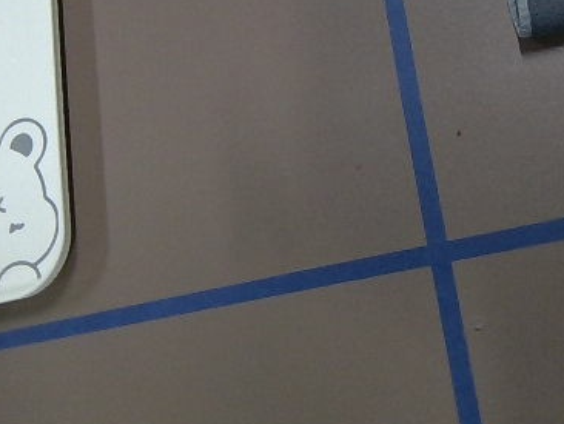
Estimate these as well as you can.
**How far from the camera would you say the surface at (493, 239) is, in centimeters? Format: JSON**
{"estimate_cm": 33.1}

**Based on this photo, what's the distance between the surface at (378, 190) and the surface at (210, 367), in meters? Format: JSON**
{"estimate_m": 0.126}

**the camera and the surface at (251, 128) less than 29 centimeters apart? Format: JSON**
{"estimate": false}

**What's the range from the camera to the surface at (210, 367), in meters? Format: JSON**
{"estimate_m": 0.378}

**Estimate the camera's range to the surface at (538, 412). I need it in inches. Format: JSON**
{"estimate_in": 12.3}

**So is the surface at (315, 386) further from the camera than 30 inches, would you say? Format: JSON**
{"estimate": false}

